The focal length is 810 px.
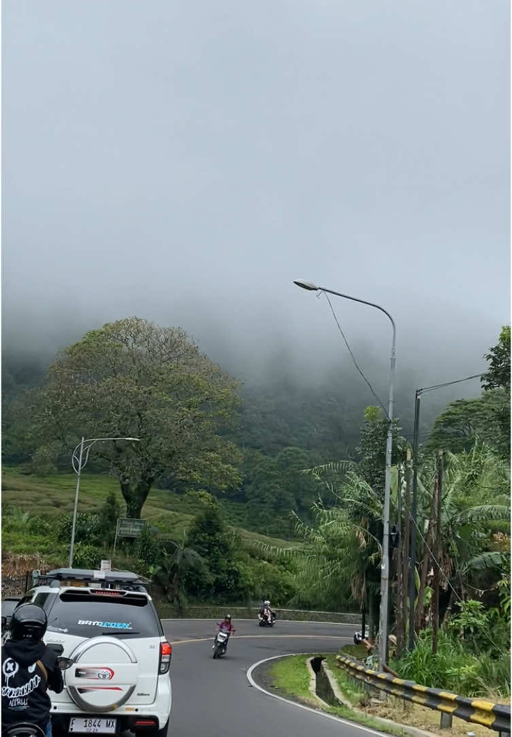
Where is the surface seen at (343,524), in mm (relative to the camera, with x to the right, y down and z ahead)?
(3124, 5558, 28812)

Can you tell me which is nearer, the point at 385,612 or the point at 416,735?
the point at 416,735

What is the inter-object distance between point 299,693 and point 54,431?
33.2 meters

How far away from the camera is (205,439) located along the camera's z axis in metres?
48.9

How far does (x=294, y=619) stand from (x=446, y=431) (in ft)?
76.9

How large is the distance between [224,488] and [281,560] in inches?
640

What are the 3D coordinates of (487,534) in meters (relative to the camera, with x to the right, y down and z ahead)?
(7.20, 5.18, 25.20)

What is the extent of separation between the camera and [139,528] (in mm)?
46812

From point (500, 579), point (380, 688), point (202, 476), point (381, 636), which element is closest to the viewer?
point (380, 688)

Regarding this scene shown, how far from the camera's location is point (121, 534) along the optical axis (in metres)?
45.9

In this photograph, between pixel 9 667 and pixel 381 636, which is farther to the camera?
pixel 381 636

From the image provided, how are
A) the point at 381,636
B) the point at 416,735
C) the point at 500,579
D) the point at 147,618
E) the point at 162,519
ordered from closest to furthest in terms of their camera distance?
the point at 147,618 → the point at 416,735 → the point at 381,636 → the point at 500,579 → the point at 162,519

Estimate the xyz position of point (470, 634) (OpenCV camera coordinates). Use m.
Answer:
(5.41, 6.72, 20.42)

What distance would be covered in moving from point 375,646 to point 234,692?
9215 millimetres

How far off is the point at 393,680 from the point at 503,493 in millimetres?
11324

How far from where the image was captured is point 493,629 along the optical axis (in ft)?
65.5

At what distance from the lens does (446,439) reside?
222 feet

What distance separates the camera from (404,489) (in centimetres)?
2661

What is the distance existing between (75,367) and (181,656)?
83.4 ft

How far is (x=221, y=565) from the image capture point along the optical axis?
5341cm

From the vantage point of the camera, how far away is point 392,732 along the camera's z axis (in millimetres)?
12227

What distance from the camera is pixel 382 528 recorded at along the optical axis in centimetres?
2923

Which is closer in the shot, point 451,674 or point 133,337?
point 451,674
